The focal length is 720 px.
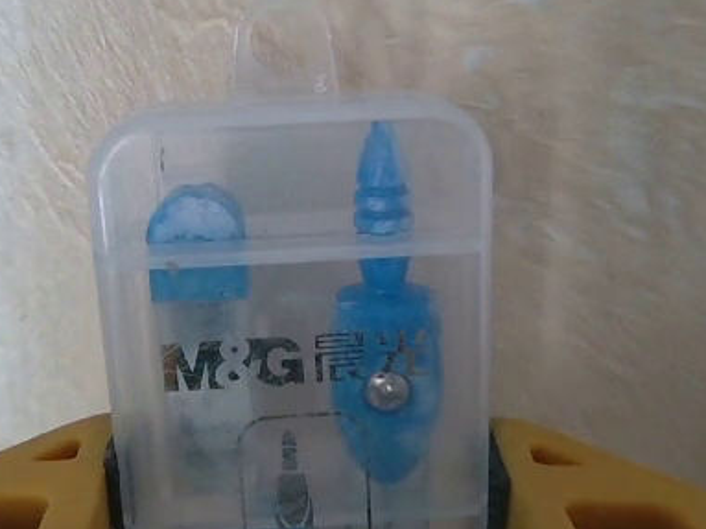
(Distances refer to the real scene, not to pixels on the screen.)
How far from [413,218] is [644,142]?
5.0cm

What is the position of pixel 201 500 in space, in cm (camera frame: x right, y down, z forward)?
(-1.8, 2.7, 8.6)

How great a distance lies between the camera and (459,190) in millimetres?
82

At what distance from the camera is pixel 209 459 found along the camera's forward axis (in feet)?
0.279

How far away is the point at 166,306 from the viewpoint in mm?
81

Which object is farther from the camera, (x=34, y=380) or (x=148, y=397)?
(x=34, y=380)

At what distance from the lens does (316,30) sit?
10.1 cm

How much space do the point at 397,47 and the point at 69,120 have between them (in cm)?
4.9

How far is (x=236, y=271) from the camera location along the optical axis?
81mm

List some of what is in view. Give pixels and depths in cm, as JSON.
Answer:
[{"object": "compass box", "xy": [292, 271], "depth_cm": 8.2}]

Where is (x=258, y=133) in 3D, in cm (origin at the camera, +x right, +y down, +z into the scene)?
(-1.1, -1.5, 8.0)

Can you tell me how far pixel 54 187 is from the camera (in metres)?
0.102

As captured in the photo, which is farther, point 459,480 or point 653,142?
point 653,142

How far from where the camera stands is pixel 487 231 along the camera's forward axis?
84 millimetres

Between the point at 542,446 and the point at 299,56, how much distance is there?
2.39 inches

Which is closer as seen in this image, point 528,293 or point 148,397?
point 148,397

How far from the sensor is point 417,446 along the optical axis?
0.284 feet

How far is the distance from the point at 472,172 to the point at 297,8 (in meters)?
0.038
